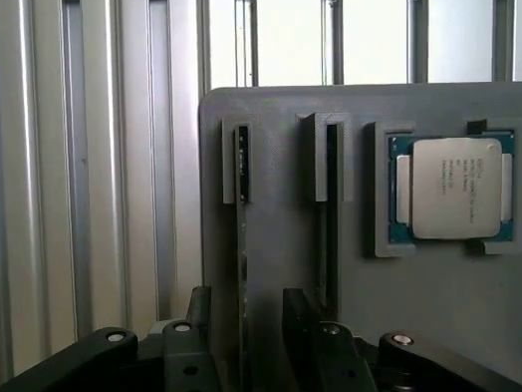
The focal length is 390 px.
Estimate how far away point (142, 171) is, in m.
0.184
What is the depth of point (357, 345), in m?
0.100
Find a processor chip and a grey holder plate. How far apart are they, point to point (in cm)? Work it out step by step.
Processor chip: pixel (457, 171), depth ≈ 16.1 cm
Grey holder plate: pixel (316, 232), depth ≈ 17.7 cm
Offset across the image ≈ 6.1 cm
Depth offset = 17.7 − 16.1 = 1.6 cm
Straight-line distance = √(offset across the image² + depth offset²) = √(6.1² + 1.6²) = 6.3 cm
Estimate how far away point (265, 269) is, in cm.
17.8
